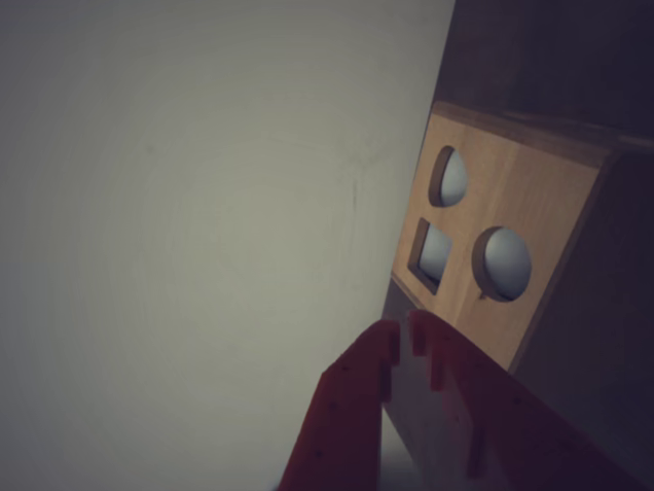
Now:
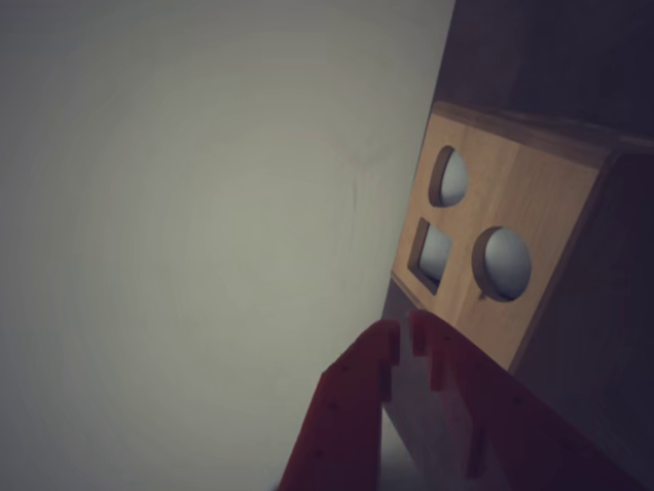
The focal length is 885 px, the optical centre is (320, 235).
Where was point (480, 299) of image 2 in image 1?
[480, 298]
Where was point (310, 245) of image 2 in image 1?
[310, 245]
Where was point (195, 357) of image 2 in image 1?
[195, 357]
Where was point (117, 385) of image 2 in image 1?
[117, 385]
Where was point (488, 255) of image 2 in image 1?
[488, 255]
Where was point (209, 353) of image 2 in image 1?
[209, 353]
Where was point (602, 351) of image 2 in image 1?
[602, 351]
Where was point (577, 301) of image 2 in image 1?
[577, 300]
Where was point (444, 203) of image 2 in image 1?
[444, 203]
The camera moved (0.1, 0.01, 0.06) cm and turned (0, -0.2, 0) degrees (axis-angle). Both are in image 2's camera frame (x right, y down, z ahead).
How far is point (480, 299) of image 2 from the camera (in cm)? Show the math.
Same point in image 1: (480, 298)
Lens distortion: small
Corrected for the turn = (480, 298) rotated by (0, 0.2, 0) degrees = (483, 298)
Shift in x = 483 − 480 = 3 px, too small to triangulate
Depth ≈ 28.3 cm
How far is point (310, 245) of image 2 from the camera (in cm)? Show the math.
Same point in image 1: (310, 245)
Lens distortion: small
Corrected for the turn = (310, 245) rotated by (0, 0.2, 0) degrees = (313, 245)
Shift in x = 313 − 310 = 3 px, too small to triangulate
Depth ≈ 33.3 cm
